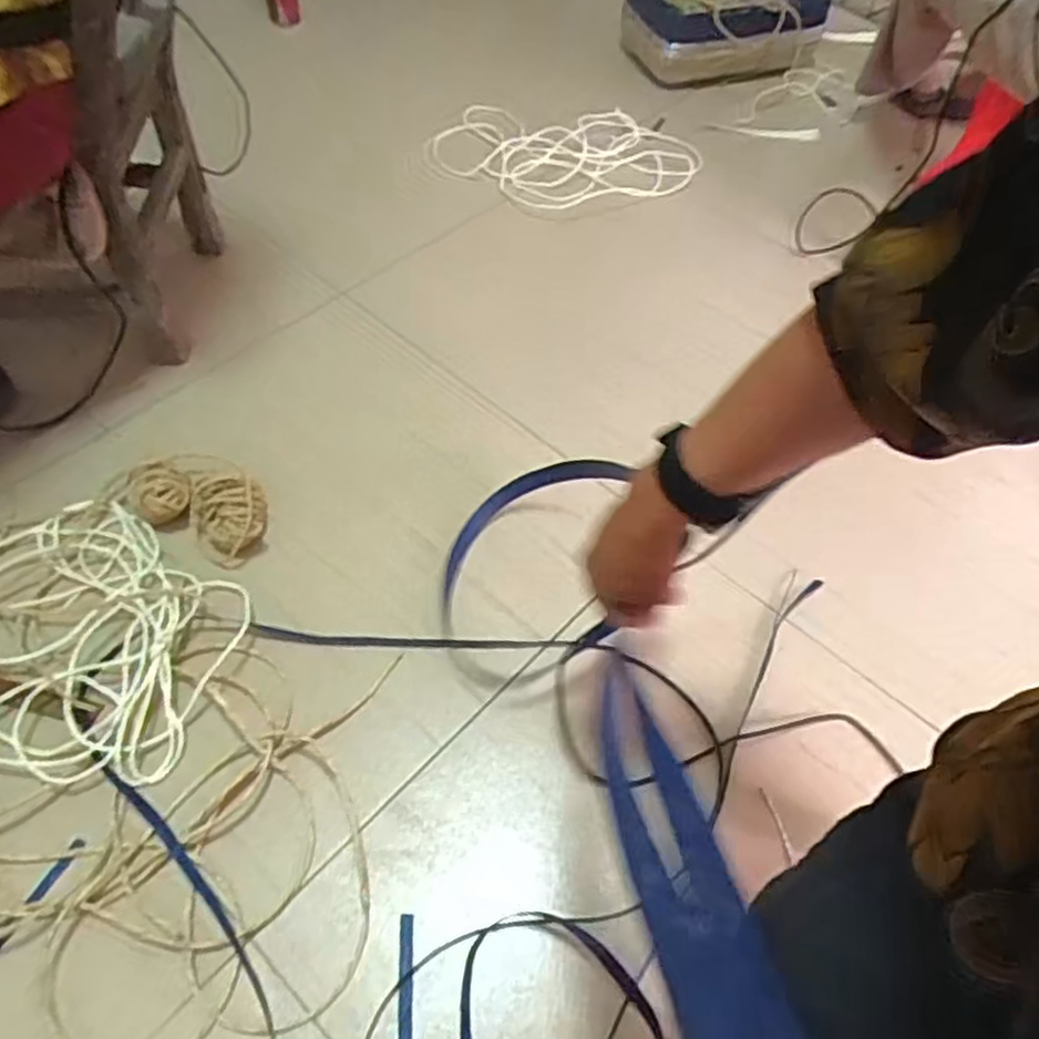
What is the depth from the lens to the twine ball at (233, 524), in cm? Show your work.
Edges: (228, 471), (228, 566)
Actual span parallel to the image plane ≈ 11.0 cm
Span in the image = 566 − 471 = 95 px
Focal length ≈ 760 px
Depth = focal length × actual span / span in the image = 760 × 11.0 / 95 = 88.0 cm
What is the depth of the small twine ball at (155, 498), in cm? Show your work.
Edges: (157, 460), (157, 528)
Actual span parallel to the image plane ≈ 7.8 cm
Span in the image = 528 − 460 = 68 px
Depth = focal length × actual span / span in the image = 760 × 7.8 / 68 = 87.2 cm
